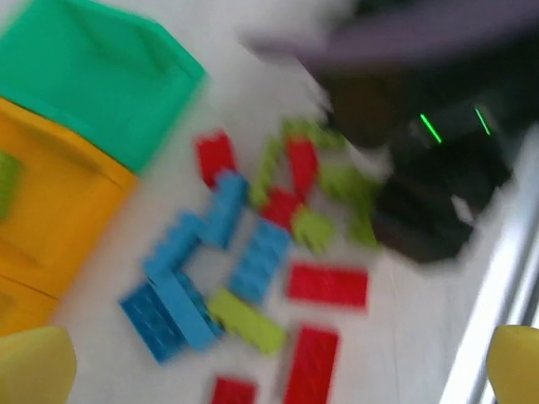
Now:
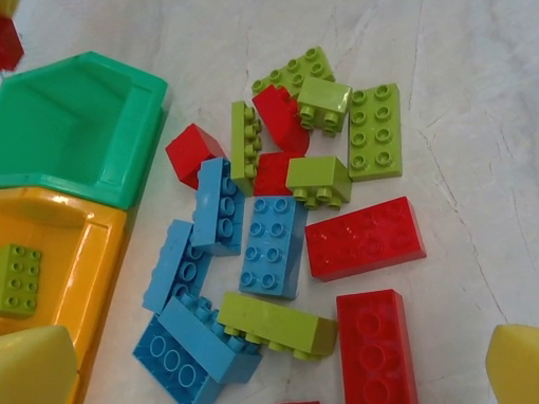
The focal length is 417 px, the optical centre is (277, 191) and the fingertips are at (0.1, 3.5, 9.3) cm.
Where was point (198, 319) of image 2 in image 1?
[189, 298]
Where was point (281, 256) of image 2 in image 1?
[268, 274]
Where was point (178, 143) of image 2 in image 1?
[206, 142]
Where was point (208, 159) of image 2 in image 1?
[229, 169]
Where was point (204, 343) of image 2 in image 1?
[190, 317]
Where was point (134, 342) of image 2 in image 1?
[118, 291]
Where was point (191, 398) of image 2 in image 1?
[163, 352]
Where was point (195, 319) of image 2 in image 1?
[187, 297]
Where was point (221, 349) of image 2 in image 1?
[203, 327]
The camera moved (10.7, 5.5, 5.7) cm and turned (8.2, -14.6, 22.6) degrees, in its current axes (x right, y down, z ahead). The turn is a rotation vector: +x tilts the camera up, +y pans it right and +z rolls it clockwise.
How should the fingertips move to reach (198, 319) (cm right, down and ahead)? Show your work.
Same point in image 1: (189, 298)
Lens distortion: small
With the camera's turn undone = (189, 298) rotated by (-8.2, 14.6, -22.6) degrees = (354, 368)
Shift in x = 354 - 198 = 156 px
Pixels from centre = 354 - 277 = 77 px
Depth = (focal length * move right - pixels from centre * move ahead) / shift = (417 * 10.7 - 77 * 5.7) / 156 = (4461.9 - 438.9) / 156 = 4023 / 156 = 25.8 cm
Right of the camera = (x - centre x) * depth / focal length = (198 - 277) * 25.8 / 417 = -4.9 cm
Down from the camera = (y - centre y) * depth / focal length = (319 - 191) * 25.8 / 417 = 7.9 cm
Offset = (right, down, depth) - fingertips = (-4.9, 7.9, 25.8) - (0.1, 3.5, 9.3) = (-5.0, 4.4, 16.5) cm
Between the fingers? no
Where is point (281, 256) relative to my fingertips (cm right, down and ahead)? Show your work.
Same point in image 1: (268, 274)
Lens distortion: small
With the camera's turn undone = (268, 274) rotated by (-8.2, 14.6, -22.6) degrees = (423, 317)
Shift in x = 423 - 281 = 142 px
Pixels from centre = 423 - 277 = 146 px
Depth = (focal length * move right - pixels from centre * move ahead) / shift = (417 * 10.7 - 146 * 5.7) / 142 = (4461.9 - 832.2) / 142 = 3629.7 / 142 = 25.6 cm
Right of the camera = (x - centre x) * depth / focal length = (281 - 277) * 25.6 / 417 = 0.2 cm
Down from the camera = (y - centre y) * depth / focal length = (256 - 191) * 25.6 / 417 = 4.0 cm
Offset = (right, down, depth) - fingertips = (0.2, 4.0, 25.6) - (0.1, 3.5, 9.3) = (0.1, 0.5, 16.3) cm
Between the fingers? no
